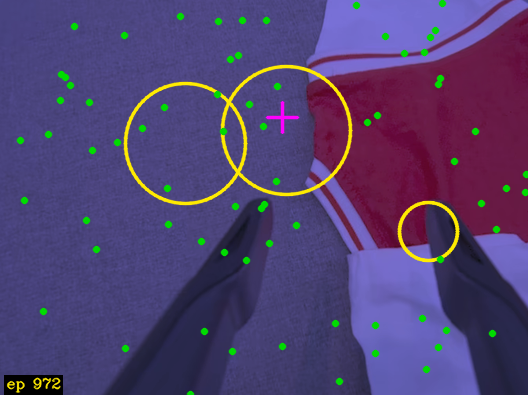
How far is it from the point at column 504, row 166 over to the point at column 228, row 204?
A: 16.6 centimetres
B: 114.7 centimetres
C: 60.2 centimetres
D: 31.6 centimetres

A

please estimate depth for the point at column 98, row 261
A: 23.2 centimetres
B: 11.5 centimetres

A

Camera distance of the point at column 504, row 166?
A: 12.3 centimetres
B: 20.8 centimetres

B

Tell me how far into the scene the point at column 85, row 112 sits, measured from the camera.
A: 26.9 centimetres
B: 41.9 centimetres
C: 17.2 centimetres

A

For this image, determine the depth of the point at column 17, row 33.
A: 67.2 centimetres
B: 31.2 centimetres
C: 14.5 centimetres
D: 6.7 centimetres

B

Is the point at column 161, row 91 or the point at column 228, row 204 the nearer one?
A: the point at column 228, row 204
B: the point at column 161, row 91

A

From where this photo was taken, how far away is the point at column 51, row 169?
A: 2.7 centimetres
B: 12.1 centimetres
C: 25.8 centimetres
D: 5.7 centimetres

C

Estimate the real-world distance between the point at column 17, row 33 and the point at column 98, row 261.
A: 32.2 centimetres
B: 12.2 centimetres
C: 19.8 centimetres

C

